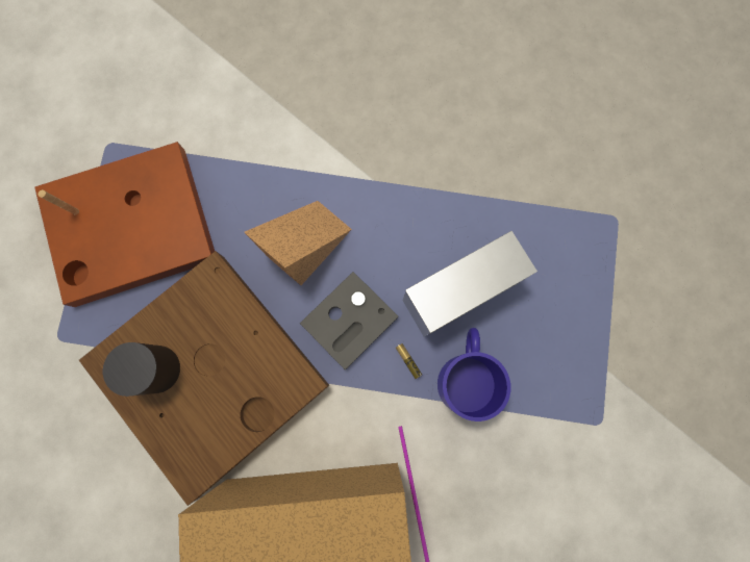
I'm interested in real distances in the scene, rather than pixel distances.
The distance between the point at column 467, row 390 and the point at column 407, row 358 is 80 mm.
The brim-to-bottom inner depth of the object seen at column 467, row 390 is 58 mm.
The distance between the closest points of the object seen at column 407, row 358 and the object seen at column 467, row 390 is 19 mm.
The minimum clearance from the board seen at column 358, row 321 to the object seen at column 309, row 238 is 34 mm.
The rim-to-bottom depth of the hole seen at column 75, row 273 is 24 mm.
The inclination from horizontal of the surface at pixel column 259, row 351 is 0 deg.
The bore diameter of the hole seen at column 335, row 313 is 16 mm.
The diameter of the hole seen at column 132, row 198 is 20 mm.
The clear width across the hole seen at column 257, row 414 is 38 mm.
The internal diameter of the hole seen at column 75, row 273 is 31 mm.
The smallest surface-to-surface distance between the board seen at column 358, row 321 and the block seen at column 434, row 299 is 15 mm.
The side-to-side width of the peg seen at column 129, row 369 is 54 mm.
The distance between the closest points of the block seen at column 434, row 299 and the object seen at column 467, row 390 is 18 mm.
